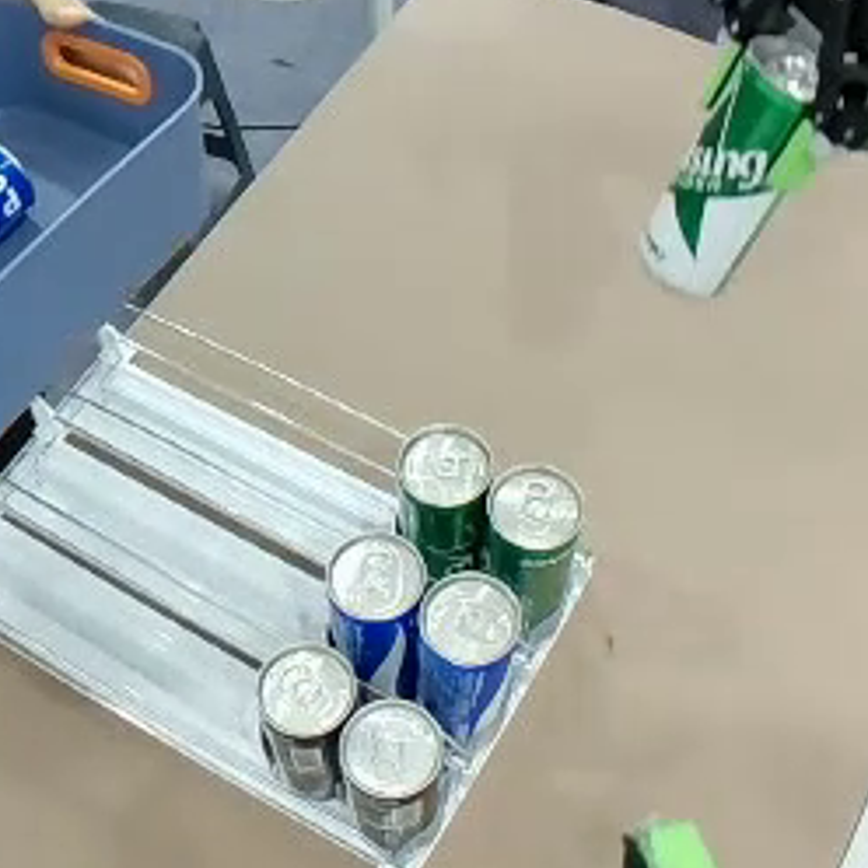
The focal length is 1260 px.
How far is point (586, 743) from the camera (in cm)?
72.7
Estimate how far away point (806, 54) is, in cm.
52.2
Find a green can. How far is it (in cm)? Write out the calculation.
Position in the image: (537, 509)
Opposite edges: (487, 545), (574, 552)
Size in pixels = √((574 − 487)² + (552 − 545)²) = 87 px
Physical size ≈ 4.6 cm
Depth = focal length × physical size / size in pixels = 1260 × 4.6 / 87 = 66.6 cm
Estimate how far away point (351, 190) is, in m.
0.97
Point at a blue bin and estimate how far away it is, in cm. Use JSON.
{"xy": [92, 106], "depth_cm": 74.9}
